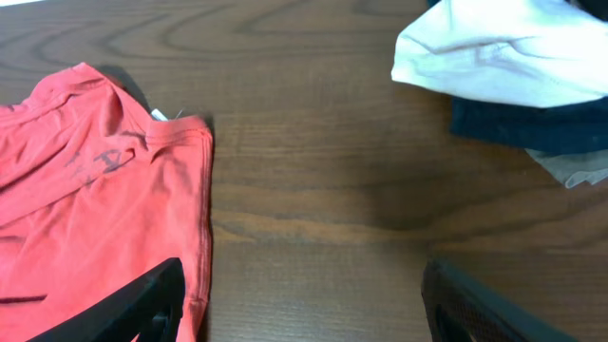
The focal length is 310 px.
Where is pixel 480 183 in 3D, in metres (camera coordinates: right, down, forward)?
(0.142, 0.011, 0.244)

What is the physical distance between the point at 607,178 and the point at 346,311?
218 millimetres

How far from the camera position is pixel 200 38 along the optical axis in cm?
37.3

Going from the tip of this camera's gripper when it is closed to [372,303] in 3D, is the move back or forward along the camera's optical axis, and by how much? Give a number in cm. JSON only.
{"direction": "forward", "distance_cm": 13.2}

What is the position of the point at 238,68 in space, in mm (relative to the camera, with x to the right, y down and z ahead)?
(-69, -112, 342)

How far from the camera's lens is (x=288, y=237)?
259 millimetres

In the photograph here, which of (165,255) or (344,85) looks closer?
(165,255)

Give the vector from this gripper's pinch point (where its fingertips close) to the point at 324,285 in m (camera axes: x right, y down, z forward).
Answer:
(0.018, 0.055, 0.144)

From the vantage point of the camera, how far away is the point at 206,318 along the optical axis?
24.7cm

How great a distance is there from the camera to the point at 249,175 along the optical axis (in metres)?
0.289

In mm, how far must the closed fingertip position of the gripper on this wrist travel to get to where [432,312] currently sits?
39

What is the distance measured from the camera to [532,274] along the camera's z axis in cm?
21.4

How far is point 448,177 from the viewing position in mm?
251

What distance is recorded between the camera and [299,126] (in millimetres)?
298

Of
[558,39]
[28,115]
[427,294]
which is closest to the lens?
[427,294]

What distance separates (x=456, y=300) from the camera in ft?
0.245

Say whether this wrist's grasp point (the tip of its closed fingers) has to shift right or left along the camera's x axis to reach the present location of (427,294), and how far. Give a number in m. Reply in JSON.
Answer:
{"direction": "right", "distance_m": 0.038}

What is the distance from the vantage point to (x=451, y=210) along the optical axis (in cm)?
24.0

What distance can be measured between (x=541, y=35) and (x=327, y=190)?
0.179 metres

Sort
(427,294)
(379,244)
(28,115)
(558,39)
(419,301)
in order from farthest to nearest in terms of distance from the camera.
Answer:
1. (28,115)
2. (379,244)
3. (419,301)
4. (558,39)
5. (427,294)

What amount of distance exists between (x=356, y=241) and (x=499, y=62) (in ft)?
0.542

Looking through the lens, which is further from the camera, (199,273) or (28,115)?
(28,115)

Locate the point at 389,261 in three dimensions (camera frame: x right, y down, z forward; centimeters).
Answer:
(6.7, 7.1, 23.6)

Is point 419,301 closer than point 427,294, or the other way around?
point 427,294

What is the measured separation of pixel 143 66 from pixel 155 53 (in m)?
0.022

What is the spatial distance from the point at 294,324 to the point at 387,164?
0.489 ft

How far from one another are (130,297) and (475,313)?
7.6cm
